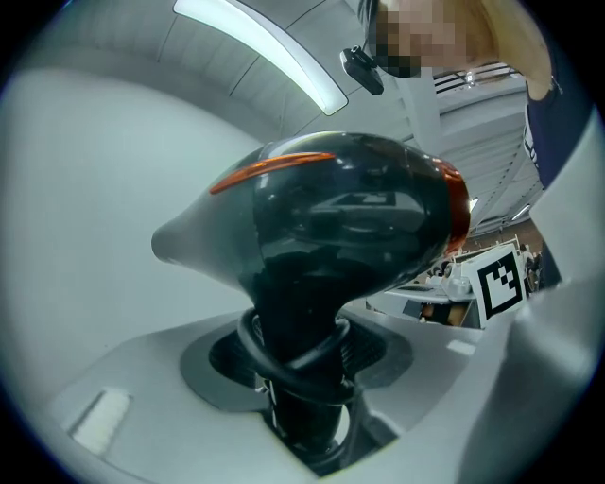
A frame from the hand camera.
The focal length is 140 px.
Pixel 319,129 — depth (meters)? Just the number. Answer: 1.215
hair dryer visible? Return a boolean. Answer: true
